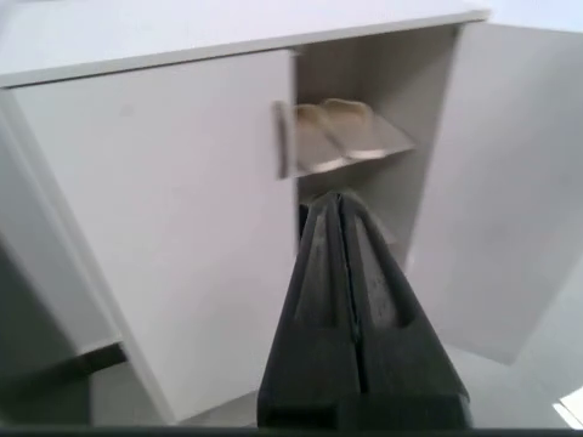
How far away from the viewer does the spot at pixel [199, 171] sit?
Depth: 44.8 cm.

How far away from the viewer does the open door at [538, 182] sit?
Depth: 55.7 cm.

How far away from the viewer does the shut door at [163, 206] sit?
Depth: 45.6 cm.

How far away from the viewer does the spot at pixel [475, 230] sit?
Depth: 63.5 cm.

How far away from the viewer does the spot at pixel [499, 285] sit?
Depth: 68.4 cm.

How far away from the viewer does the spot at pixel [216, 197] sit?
Depth: 47.5 cm.

